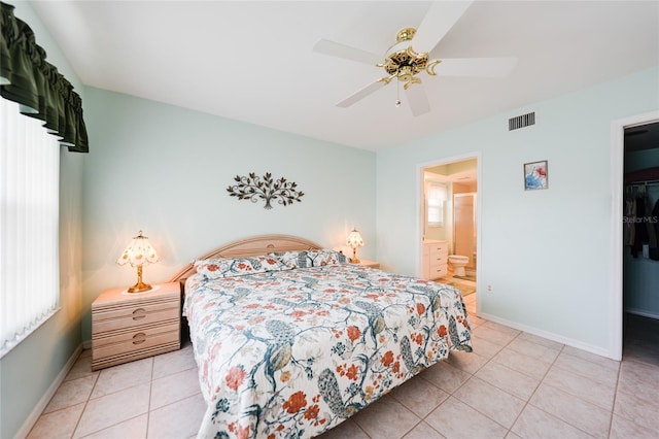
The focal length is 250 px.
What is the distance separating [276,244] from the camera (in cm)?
341

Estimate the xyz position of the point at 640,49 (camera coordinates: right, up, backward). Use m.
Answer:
(2.33, 1.27, -1.86)

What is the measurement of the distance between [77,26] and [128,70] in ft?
1.58

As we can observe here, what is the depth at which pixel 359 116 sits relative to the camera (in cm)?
304

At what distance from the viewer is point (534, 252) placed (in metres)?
2.76

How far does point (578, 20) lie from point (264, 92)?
7.85 feet

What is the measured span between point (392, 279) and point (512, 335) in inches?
61.9

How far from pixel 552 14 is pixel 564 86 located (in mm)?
1192

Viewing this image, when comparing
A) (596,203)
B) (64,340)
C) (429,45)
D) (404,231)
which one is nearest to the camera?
(429,45)

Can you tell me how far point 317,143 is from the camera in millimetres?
3895

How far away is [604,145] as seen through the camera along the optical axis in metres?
2.31

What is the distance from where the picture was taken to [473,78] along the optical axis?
7.25 ft

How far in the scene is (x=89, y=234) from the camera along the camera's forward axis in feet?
7.83

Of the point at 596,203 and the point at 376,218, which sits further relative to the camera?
the point at 376,218

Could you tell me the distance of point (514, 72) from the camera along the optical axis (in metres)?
2.13

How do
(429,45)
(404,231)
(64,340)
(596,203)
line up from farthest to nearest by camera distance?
(404,231), (596,203), (64,340), (429,45)

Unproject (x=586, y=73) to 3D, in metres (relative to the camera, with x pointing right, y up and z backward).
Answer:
(2.23, 1.27, -2.15)

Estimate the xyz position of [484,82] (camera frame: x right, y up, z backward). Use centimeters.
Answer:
(143, 126, -229)

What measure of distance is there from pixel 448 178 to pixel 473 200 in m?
1.00

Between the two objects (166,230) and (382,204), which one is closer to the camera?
(166,230)

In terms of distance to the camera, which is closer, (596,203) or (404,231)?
(596,203)

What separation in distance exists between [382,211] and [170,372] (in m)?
3.66

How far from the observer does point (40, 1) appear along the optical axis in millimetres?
1460
